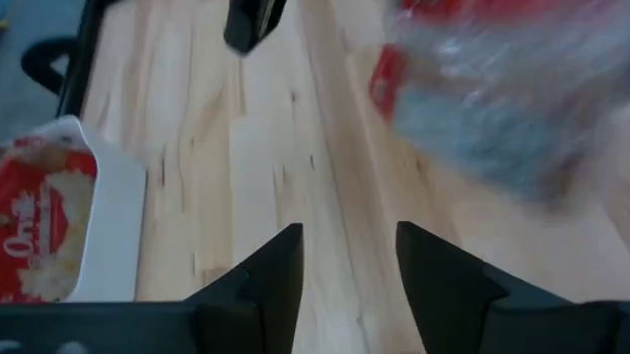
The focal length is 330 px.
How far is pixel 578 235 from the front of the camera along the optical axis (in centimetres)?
19.2

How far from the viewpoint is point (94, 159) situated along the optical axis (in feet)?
0.994

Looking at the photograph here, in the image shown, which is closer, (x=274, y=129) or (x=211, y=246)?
(x=211, y=246)

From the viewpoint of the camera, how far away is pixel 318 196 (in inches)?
10.73

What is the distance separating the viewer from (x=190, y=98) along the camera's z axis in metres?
0.381

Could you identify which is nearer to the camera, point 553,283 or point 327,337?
point 553,283

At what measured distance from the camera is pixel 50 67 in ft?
1.582

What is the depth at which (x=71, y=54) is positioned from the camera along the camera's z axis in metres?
0.476

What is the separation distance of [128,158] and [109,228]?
0.263 feet

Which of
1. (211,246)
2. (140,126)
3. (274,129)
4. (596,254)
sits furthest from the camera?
(140,126)

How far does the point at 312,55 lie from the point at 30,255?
300mm

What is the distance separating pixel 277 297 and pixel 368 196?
7.65 inches

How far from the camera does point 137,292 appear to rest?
0.291 meters

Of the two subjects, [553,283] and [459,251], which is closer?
[459,251]

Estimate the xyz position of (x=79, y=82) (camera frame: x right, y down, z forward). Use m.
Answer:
(-0.331, -0.133, 0.462)

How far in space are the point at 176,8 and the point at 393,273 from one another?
47.3cm

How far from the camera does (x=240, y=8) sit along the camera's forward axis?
0.204m

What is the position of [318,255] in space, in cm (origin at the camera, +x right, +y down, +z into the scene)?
(0.2, 5.9, 24.8)

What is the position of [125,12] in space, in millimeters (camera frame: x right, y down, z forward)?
(-300, -260, 520)

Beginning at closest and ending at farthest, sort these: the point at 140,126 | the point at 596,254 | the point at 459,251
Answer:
the point at 459,251 → the point at 596,254 → the point at 140,126

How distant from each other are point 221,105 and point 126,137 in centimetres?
13.1

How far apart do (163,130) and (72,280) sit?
0.583 feet

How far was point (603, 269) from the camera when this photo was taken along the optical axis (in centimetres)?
18.0
